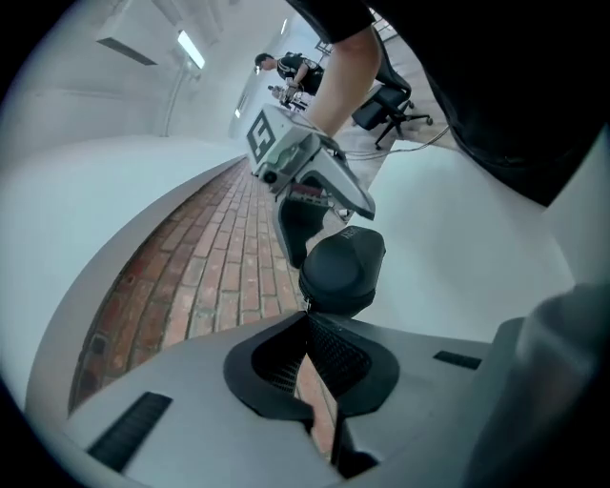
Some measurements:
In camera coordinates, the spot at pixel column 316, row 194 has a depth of twenty centimetres.
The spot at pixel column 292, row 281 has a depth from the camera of fifty-one centimetres.
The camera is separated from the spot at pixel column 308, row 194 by nineteen centimetres.
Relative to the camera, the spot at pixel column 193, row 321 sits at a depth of twenty-six centimetres.
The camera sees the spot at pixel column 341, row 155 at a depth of sixteen centimetres.
